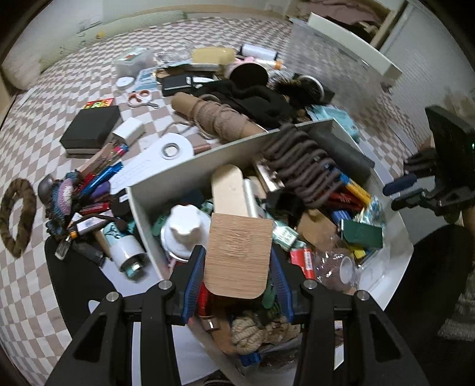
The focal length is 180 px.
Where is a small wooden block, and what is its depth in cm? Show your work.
Position in the image: (238, 251)
Edges: (206, 252), (269, 260)
Apparent size = √((269 − 206)² + (260 − 252)²) = 64 px
Actual size ≈ 3.9 cm
Distance from the camera = focal length × actual size / apparent size = 180 × 3.9 / 64 = 11.0 cm
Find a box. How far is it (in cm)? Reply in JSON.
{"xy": [147, 196], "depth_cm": 15.5}
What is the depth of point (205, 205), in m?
0.185
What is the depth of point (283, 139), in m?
0.178
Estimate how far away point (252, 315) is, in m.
0.133
